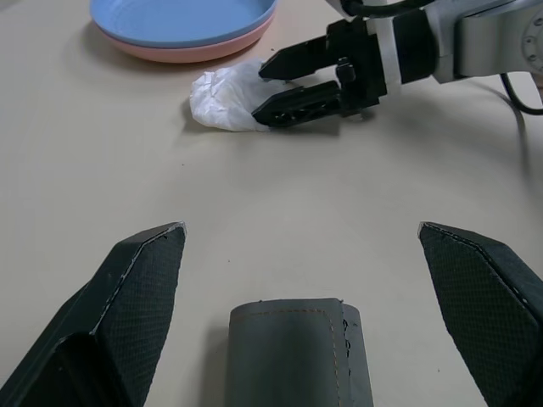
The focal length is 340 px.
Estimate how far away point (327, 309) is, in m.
0.143
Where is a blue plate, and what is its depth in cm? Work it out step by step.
Pixel: (144, 23)
Endpoints: (97, 24), (260, 24)
Size in the image = 260 - 97 = 163 px
Physical size ~ 16.5 cm
Distance from the camera = focal length * physical size / size in the image = 340 * 16.5 / 163 = 34.4 cm
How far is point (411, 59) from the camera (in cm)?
23.7
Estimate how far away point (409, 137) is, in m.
0.267
